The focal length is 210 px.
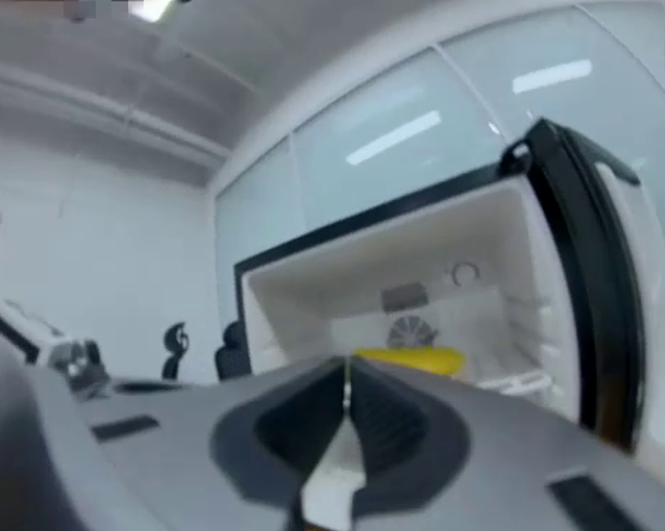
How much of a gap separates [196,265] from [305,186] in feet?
3.942

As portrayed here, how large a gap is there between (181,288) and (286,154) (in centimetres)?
130.5

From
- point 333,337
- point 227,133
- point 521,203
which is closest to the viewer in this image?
point 521,203

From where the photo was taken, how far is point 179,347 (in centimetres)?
109.5

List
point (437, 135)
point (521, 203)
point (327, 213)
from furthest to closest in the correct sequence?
1. point (327, 213)
2. point (437, 135)
3. point (521, 203)

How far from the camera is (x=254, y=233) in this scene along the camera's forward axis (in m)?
1.436

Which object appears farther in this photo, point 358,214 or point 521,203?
point 358,214

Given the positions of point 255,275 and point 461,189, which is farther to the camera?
point 255,275

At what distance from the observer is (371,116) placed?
97.3cm

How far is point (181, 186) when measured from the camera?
1747 millimetres

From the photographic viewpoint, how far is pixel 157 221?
58.52 inches

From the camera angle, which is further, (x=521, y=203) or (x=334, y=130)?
(x=334, y=130)

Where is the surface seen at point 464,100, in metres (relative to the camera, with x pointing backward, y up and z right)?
(-0.695, 0.740, 0.586)

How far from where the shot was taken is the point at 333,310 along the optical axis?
17.81 inches

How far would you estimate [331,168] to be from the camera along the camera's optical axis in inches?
42.94

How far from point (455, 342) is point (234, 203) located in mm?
1811

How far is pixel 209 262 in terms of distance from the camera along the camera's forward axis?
1.755 metres

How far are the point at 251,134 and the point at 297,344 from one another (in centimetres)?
193.5

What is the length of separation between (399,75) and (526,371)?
138.2 cm

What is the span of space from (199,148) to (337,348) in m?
2.158

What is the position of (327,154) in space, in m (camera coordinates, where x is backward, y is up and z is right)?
(-1.118, 0.635, -0.033)

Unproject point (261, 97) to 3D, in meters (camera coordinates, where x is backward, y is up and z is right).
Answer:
(-1.630, 1.576, -0.695)

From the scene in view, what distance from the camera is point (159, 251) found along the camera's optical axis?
1.446 metres
